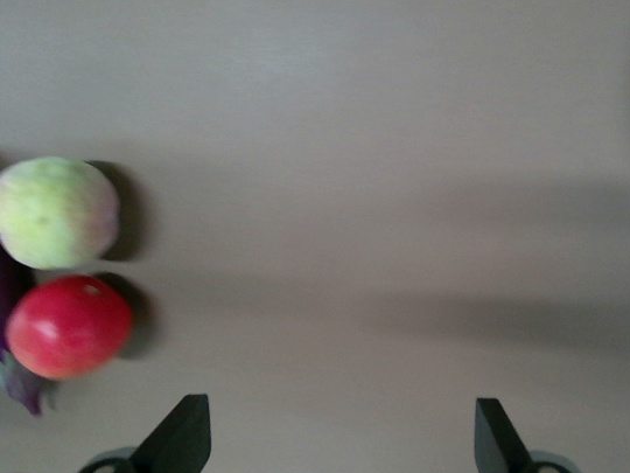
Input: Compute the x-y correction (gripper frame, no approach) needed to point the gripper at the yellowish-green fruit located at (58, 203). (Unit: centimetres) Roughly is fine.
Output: Left: 20 cm, up: 7 cm
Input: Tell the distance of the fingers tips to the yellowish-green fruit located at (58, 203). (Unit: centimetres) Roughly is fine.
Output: About 26 cm
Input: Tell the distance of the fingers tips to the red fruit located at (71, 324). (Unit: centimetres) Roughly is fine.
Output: About 27 cm
